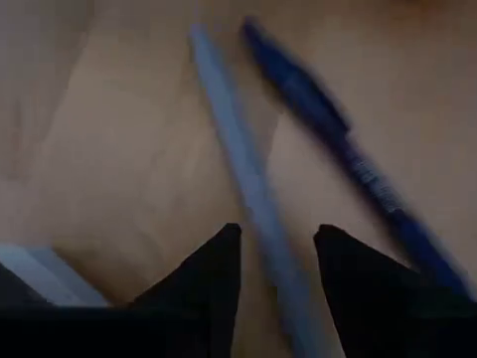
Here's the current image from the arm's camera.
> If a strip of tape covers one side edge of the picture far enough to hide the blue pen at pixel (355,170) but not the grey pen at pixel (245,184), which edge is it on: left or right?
right
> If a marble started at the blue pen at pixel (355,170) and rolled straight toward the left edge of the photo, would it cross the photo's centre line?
yes
